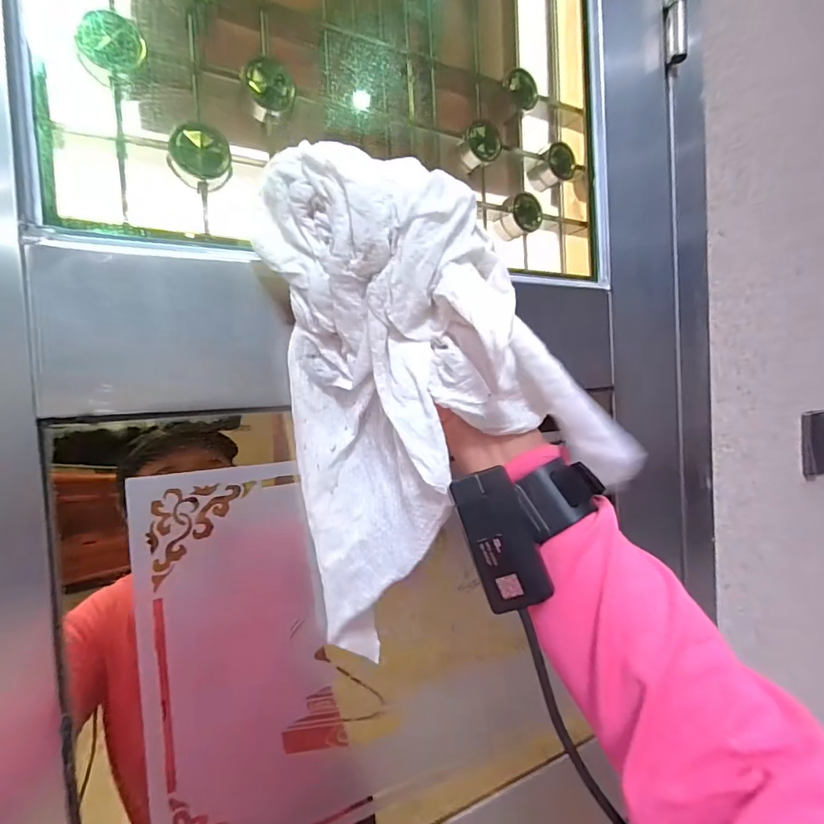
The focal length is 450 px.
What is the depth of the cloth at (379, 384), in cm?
26.9
